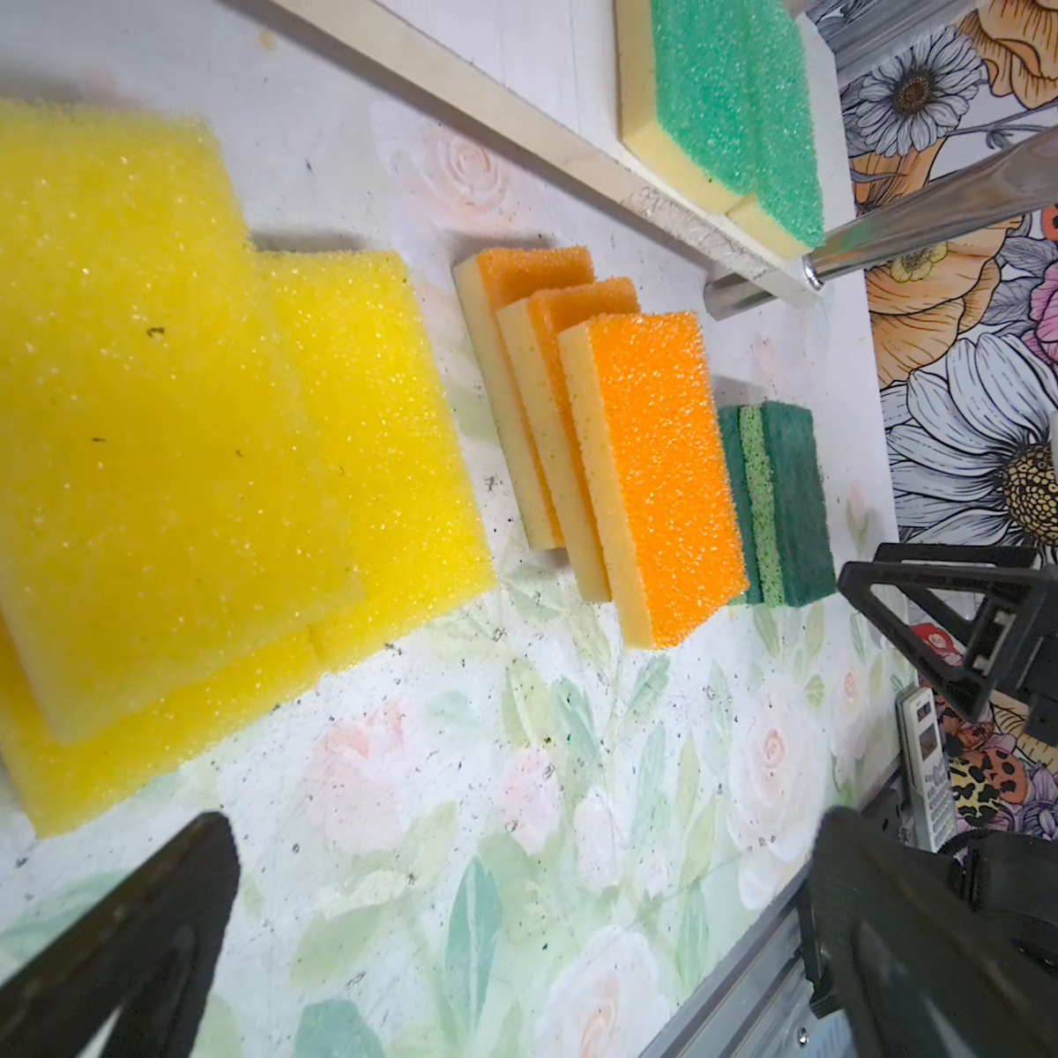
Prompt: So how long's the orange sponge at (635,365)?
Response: About 113 mm.

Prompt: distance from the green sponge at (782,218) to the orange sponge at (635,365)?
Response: 137 mm or so.

